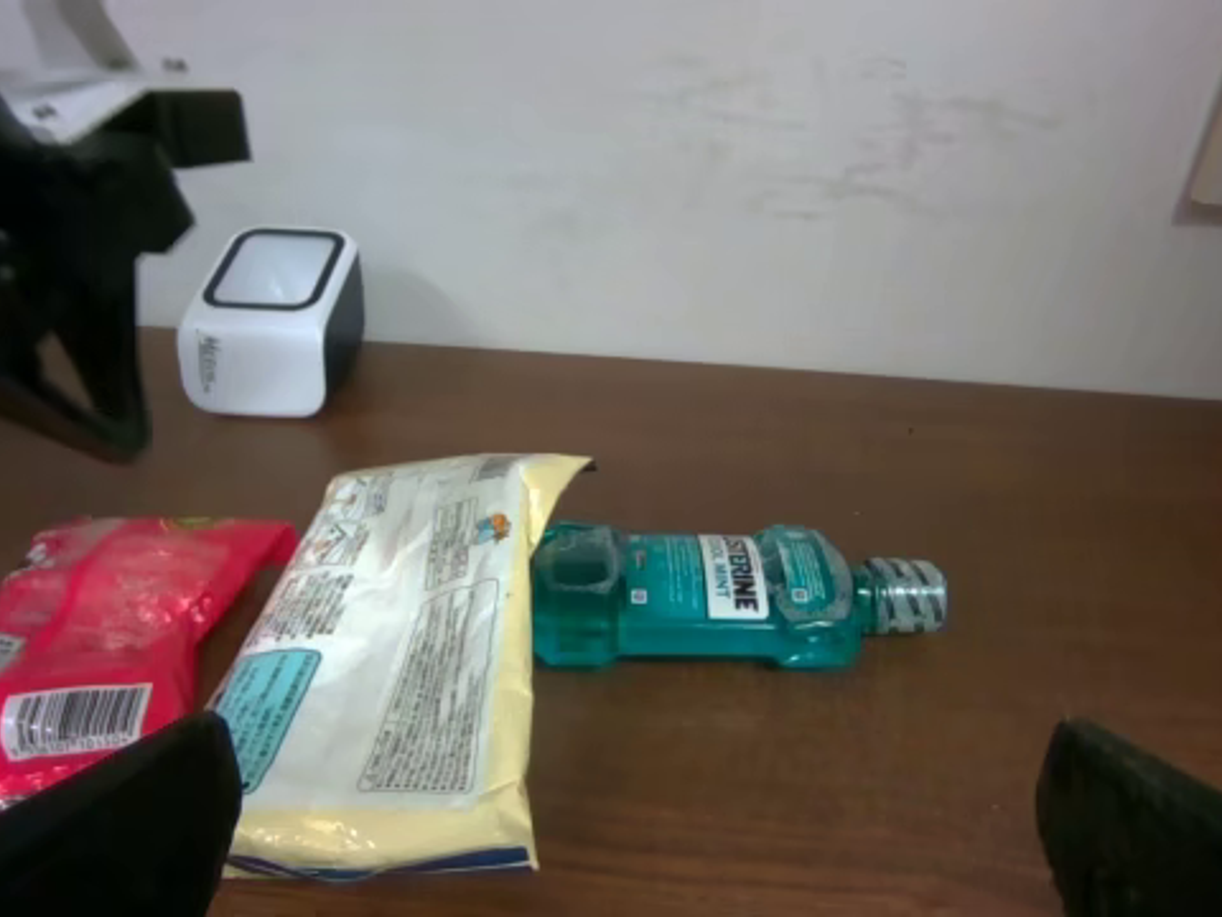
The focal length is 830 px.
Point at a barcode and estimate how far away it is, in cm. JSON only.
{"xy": [72, 722], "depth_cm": 26.4}
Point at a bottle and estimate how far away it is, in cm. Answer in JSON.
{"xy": [729, 597], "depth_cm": 33.4}
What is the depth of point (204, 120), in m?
0.27
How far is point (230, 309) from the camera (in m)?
0.50
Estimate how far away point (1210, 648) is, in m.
0.37
